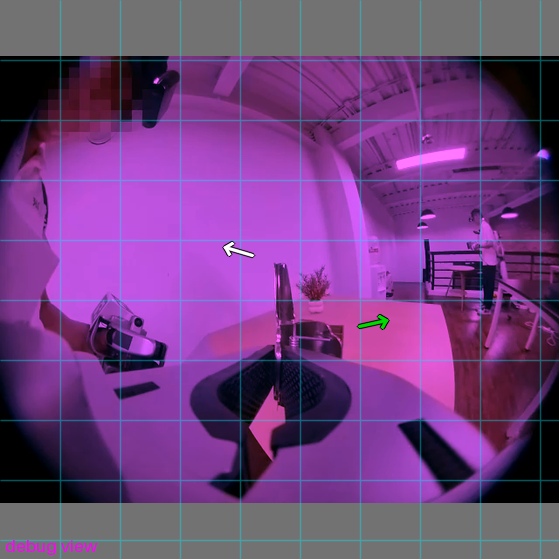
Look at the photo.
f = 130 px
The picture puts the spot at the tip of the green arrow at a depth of 46 cm.
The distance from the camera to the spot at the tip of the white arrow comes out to 75 cm.
